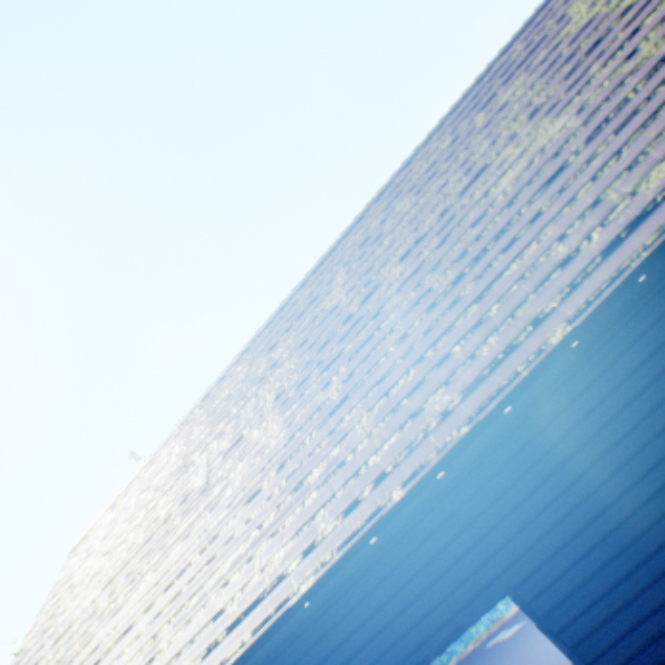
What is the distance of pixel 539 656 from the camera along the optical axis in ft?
36.8

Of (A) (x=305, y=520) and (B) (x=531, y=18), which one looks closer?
(A) (x=305, y=520)

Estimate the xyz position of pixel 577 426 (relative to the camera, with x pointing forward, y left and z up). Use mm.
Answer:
(5696, -2196, -855)

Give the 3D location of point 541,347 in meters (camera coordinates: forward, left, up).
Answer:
(5.68, -1.86, -0.14)

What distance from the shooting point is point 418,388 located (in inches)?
267

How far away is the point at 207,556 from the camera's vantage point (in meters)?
8.17

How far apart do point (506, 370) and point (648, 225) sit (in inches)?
68.7

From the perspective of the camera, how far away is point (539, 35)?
1035cm

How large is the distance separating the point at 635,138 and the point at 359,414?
415cm

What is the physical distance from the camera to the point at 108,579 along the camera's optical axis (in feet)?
34.6

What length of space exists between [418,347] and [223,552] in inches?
146

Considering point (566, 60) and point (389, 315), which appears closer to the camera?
point (389, 315)

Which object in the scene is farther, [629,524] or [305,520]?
[305,520]

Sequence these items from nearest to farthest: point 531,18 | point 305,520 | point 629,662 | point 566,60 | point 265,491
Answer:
point 629,662 → point 305,520 → point 265,491 → point 566,60 → point 531,18

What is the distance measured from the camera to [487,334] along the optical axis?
6.42 metres

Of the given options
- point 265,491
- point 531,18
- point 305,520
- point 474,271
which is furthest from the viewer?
point 531,18

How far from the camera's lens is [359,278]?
32.8 feet

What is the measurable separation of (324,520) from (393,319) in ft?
9.45

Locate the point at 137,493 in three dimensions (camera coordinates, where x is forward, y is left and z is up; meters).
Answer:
(12.23, 4.03, -3.30)

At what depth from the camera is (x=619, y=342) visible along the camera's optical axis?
5.64m

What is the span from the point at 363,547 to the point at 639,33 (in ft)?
22.7

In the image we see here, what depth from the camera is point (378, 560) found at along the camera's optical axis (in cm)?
617

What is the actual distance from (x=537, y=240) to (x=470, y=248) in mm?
1136
